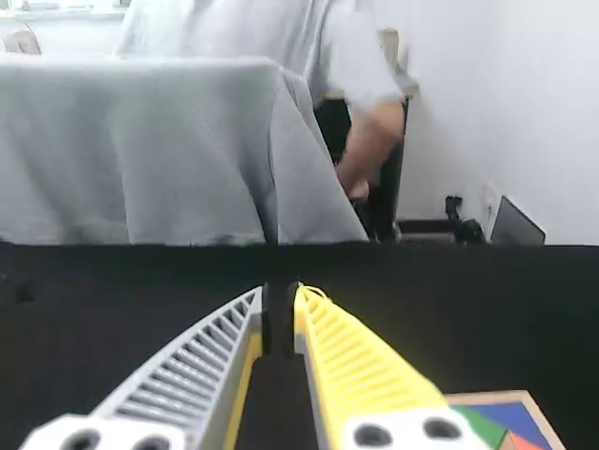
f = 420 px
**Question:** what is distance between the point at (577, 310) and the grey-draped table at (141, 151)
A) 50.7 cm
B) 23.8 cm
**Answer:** A

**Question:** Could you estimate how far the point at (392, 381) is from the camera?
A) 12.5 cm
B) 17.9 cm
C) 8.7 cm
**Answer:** C

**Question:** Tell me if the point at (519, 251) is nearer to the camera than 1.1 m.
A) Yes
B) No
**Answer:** A

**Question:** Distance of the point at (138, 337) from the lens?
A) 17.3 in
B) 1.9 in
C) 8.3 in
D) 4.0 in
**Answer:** A

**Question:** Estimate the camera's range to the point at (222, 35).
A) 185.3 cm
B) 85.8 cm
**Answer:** B

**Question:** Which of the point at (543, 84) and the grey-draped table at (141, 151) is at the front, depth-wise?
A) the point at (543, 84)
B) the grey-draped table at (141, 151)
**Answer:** B

